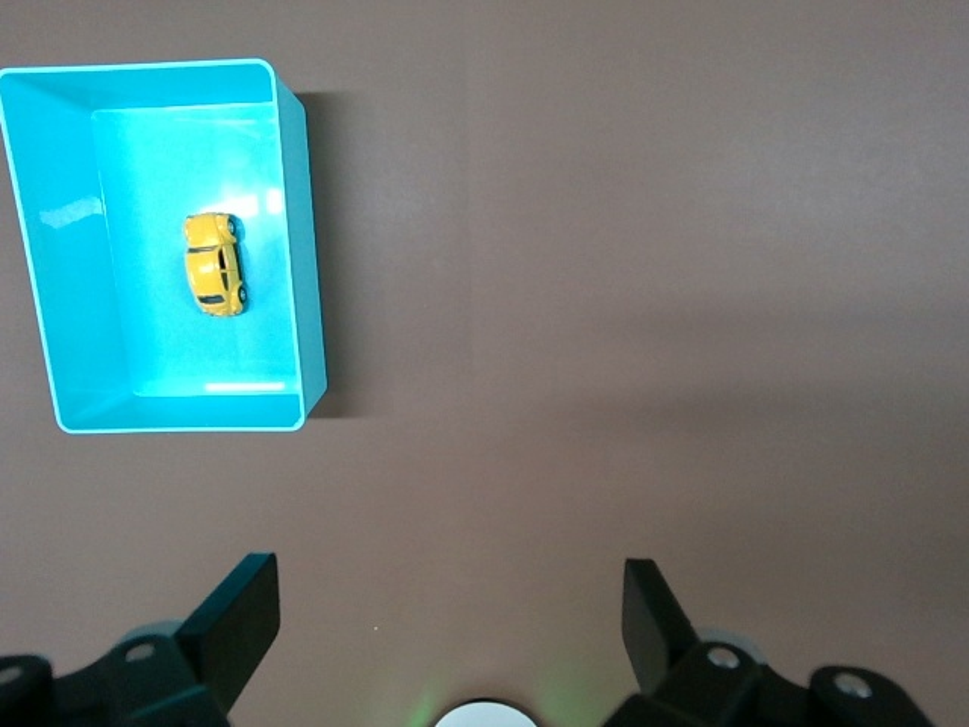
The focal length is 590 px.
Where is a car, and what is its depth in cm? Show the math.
Location: (212, 264)
Opposite edges: (206, 214), (219, 315)
Size in the image = √((219 - 206)² + (315 - 214)²) = 102 px
True size ≈ 10.1 cm
Depth = focal length × true size / size in the image = 590 × 10.1 / 102 = 58.4 cm
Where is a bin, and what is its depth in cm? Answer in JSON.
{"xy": [294, 243], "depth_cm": 53.7}
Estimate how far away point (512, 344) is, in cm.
62.4
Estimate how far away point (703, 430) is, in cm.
63.7
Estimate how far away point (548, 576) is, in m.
0.679
